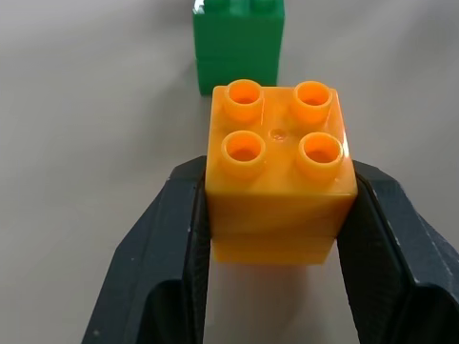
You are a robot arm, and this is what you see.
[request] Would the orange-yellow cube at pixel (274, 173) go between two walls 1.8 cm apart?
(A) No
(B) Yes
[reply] (A)
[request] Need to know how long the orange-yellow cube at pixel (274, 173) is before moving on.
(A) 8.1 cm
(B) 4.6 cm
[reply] (B)
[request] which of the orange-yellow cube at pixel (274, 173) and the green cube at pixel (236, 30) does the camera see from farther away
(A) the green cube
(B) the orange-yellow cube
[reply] (A)
